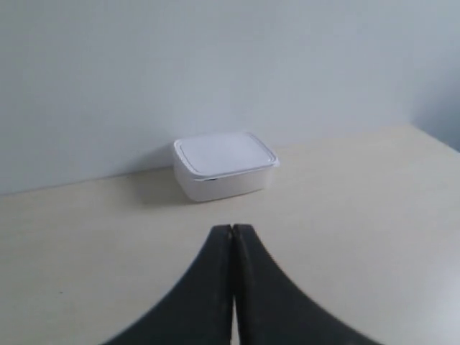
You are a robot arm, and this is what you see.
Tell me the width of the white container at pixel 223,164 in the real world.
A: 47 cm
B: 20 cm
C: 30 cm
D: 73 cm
B: 20 cm
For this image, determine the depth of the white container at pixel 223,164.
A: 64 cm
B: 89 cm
A: 64 cm
